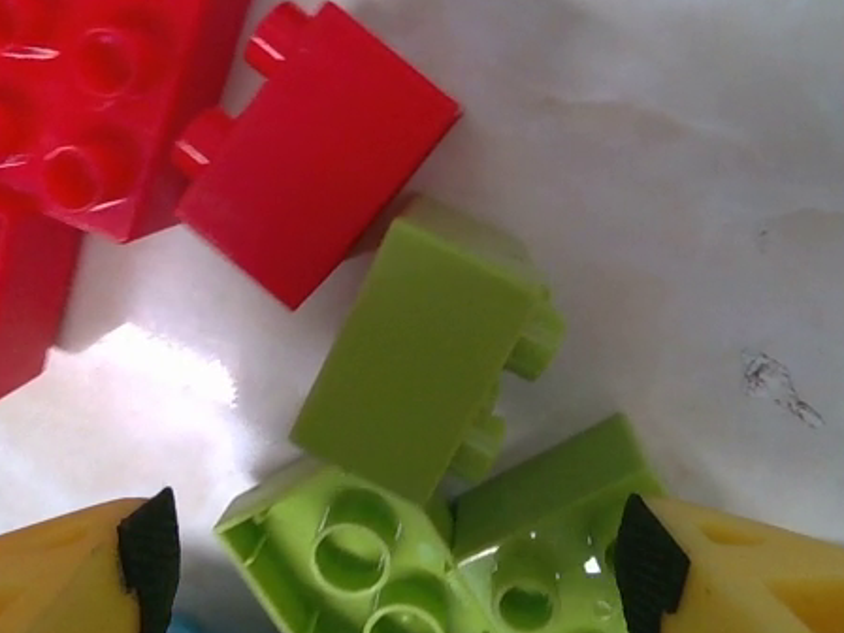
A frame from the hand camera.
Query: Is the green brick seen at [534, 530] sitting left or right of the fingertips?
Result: right
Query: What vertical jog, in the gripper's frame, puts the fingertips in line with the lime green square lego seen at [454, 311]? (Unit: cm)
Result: up by 2.9 centimetres
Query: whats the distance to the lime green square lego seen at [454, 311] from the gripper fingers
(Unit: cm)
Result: 3.0 centimetres
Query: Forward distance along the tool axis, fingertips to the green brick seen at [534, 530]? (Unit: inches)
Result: 0.3 inches
